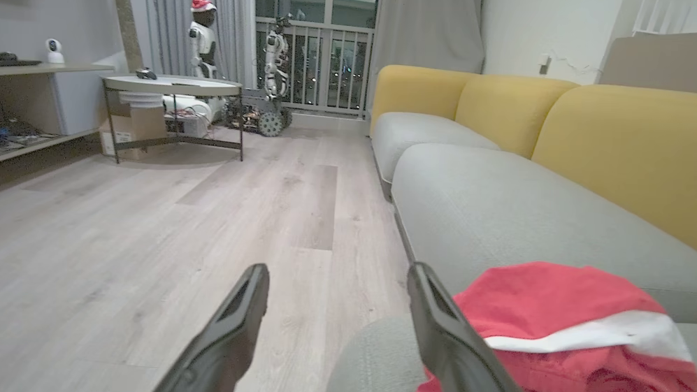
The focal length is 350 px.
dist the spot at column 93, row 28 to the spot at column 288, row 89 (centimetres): 157
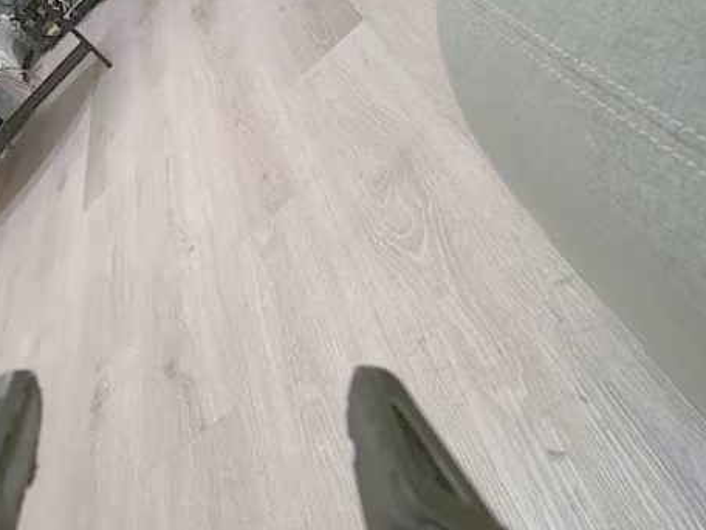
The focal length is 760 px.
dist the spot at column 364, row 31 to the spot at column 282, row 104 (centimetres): 18
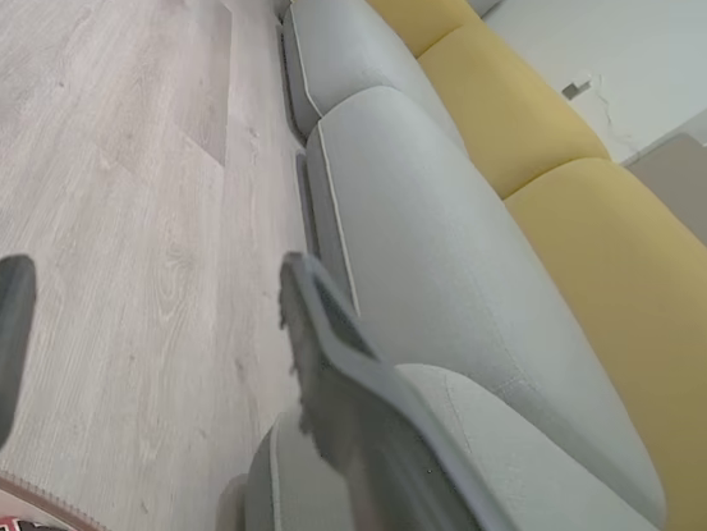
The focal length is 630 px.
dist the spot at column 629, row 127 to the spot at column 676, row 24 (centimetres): 52
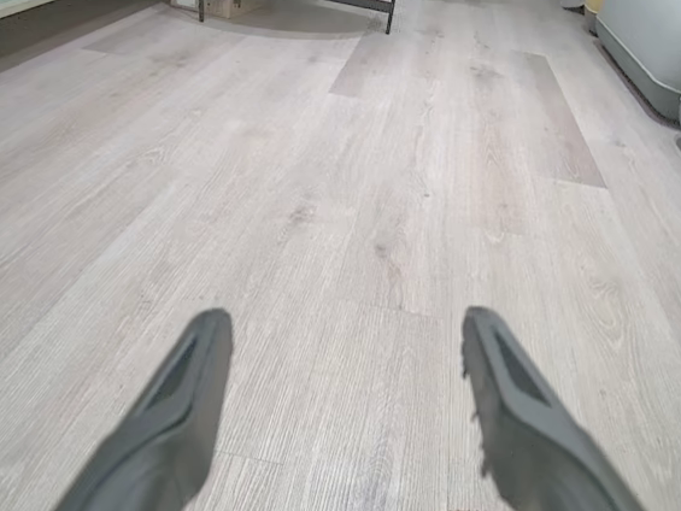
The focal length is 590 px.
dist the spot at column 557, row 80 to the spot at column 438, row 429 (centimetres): 175
